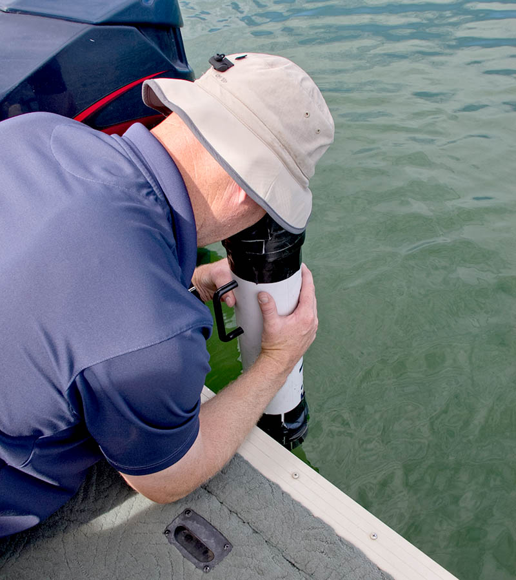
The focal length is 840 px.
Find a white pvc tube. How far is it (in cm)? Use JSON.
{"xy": [256, 328], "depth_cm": 133.4}
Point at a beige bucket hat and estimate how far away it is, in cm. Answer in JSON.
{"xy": [256, 127], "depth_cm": 111.7}
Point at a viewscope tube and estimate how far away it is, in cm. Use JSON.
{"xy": [282, 281], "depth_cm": 125.6}
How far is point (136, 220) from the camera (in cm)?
101.3
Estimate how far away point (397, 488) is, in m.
1.645
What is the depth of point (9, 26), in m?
1.645
